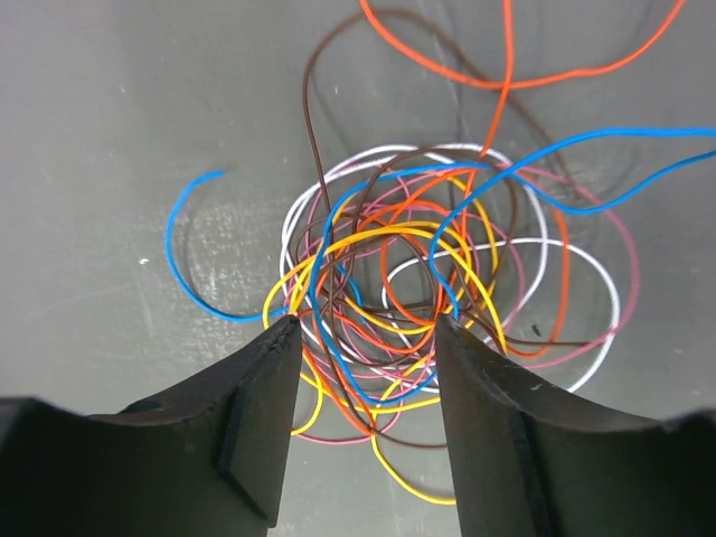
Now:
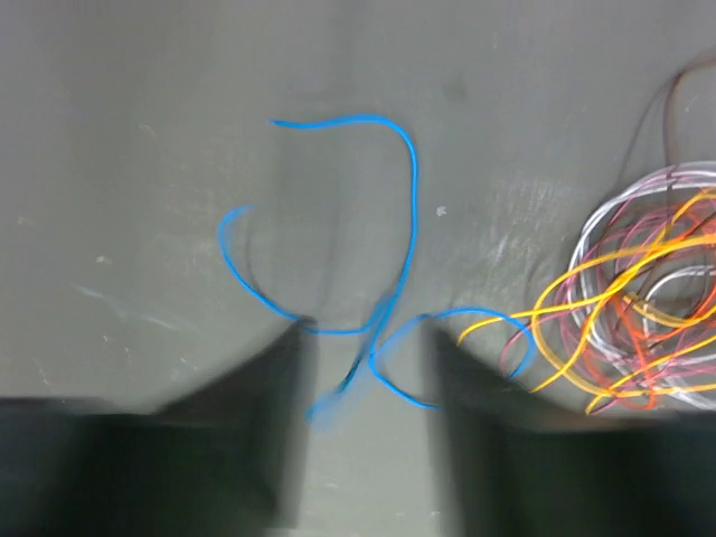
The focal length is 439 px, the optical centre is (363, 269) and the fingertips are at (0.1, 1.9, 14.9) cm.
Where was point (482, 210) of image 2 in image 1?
[180, 249]
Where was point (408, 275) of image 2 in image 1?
[138, 330]
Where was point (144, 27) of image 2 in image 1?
out of view
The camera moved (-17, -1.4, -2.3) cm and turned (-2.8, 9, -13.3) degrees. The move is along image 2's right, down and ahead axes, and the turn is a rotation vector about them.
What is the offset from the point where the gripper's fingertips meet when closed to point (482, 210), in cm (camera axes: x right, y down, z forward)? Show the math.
Same point in image 1: (180, 249)
Lens distortion: small
With the camera's turn undone = (180, 249) rotated by (2.8, -9, 13.3) degrees = (105, 171)
Parallax in x = 105 − 482 = -377 px
Pixels from centre = 105 − 363 = -258 px
Depth = (focal length × move right − pixels from centre × move ahead) ÷ parallax = (439 × (-17) − (-258) × (-2.3)) ÷ (-377) = (-7463 − 593.4) ÷ (-377) = -8056.4 ÷ (-377) = 21.4 cm
Right of the camera = (x − centre x) × depth ÷ focal length = (482 − 363) × 21.4 ÷ 439 = 5.8 cm
Down from the camera = (y − centre y) × depth ÷ focal length = (210 − 269) × 21.4 ÷ 439 = -2.9 cm
From the fingertips = (right, down, depth) − fingertips = (5.8, -2.9, 21.4) − (0.1, 1.9, 14.9) = (5.7, -4.8, 6.5) cm
If I closed now, would that point be between the fingertips? no
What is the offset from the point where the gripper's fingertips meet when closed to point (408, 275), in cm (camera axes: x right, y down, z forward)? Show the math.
Same point in image 1: (138, 330)
Lens distortion: small
With the camera's turn undone = (138, 330) rotated by (2.8, -9, 13.3) degrees = (37, 246)
Parallax in x = 37 − 408 = -371 px
Pixels from centre = 37 − 363 = -326 px
Depth = (focal length × move right − pixels from centre × move ahead) ÷ parallax = (439 × (-17) − (-326) × (-2.3)) ÷ (-371) = (-7463 − 749.8) ÷ (-371) = -8212.8 ÷ (-371) = 22.1 cm
Right of the camera = (x − centre x) × depth ÷ focal length = (408 − 363) × 22.1 ÷ 439 = 2.3 cm
Down from the camera = (y − centre y) × depth ÷ focal length = (275 − 269) × 22.1 ÷ 439 = 0.3 cm
From the fingertips = (right, down, depth) − fingertips = (2.3, 0.3, 22.1) − (0.1, 1.9, 14.9) = (2.2, -1.6, 7.2) cm
If I closed now, would that point be between the fingertips? no
